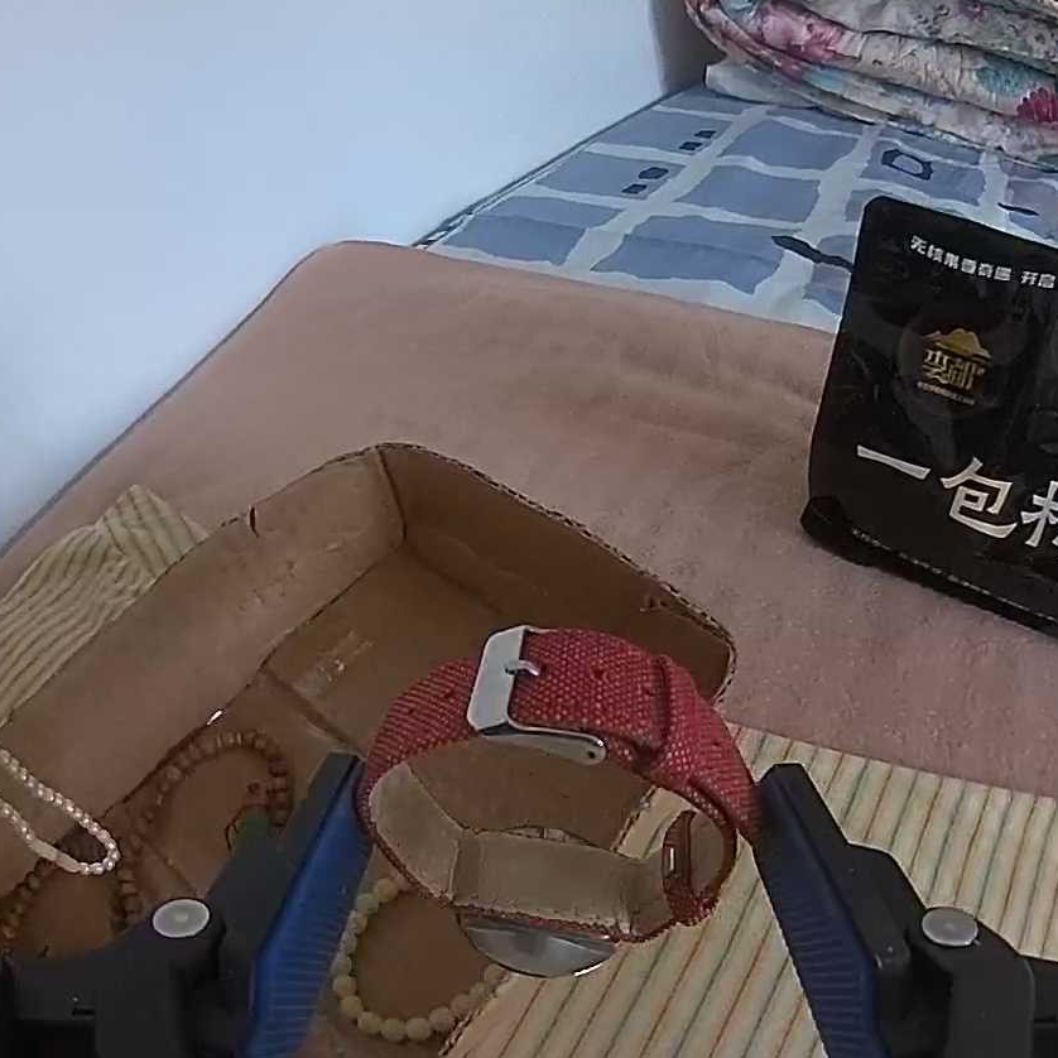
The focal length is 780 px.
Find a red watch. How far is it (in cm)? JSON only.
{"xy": [573, 692], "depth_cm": 9.8}
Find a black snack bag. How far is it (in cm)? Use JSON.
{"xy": [1043, 442], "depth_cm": 24.8}
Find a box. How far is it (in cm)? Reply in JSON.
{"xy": [376, 567], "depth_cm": 32.0}
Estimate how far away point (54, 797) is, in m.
0.224
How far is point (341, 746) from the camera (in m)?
0.268
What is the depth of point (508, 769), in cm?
24.8
